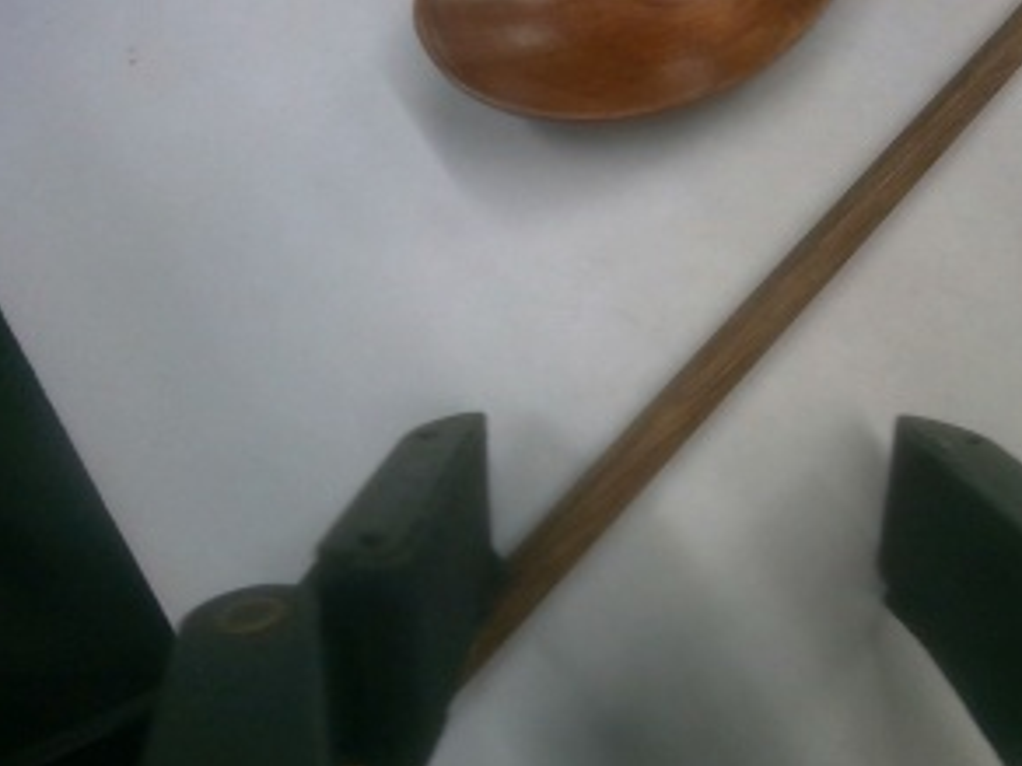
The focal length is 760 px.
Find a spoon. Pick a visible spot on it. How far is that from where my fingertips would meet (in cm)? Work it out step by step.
Where the fingertips would meet: pixel (678, 461), depth ≈ 11.2 cm
Spoon: pixel (579, 57), depth ≈ 9.6 cm
Ahead = object depth - fingertip depth = 9.6 - 11.2 = -1.6 cm
Right of the fingertips ≈ -1.4 cm
Down from the fingertips ≈ -5.2 cm
Distance = sqrt(ahead^2 + right^2 + down^2) = sqrt((-1.6)^2 + (-1.4)^2 + (-5.2)^2) = 5.6 cm
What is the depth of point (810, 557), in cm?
10.7
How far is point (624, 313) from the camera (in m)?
0.111
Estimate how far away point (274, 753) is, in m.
0.050
